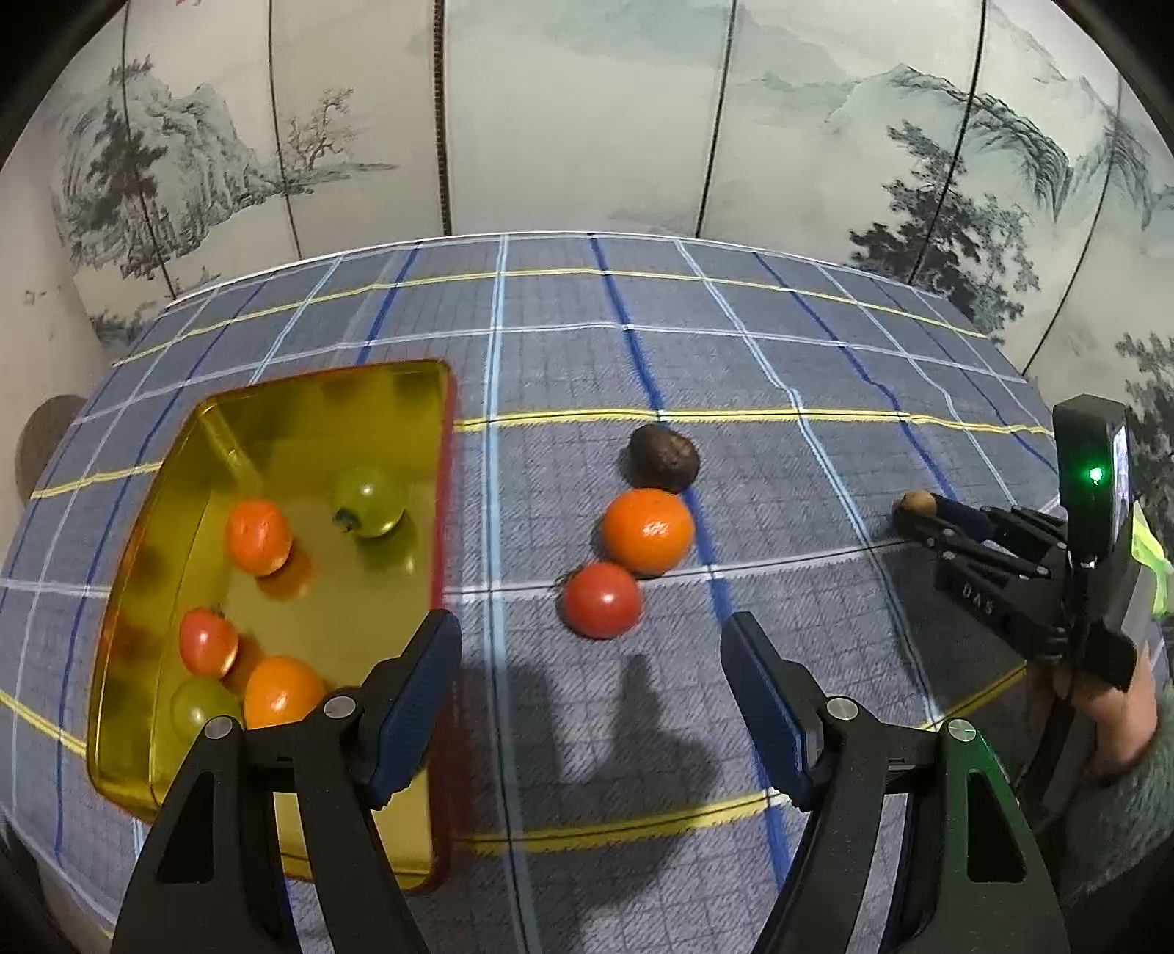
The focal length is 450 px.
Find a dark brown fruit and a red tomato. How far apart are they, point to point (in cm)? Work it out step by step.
Dark brown fruit: pixel (665, 457), depth ≈ 21.6 cm
Red tomato: pixel (602, 600), depth ≈ 17.0 cm
Offset across the image ≈ 6.7 cm
Depth offset = 21.6 - 17.0 = 4.6 cm
Total distance = sqrt(offset across the image^2 + depth offset^2) = sqrt(6.7^2 + 4.6^2) = 8.1 cm
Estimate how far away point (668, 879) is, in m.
0.12
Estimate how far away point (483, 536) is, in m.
0.21
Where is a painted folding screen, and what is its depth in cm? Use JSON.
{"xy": [588, 133], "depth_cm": 60.5}
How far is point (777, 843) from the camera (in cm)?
13.0
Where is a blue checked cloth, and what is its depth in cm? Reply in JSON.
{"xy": [771, 353], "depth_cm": 33.4}
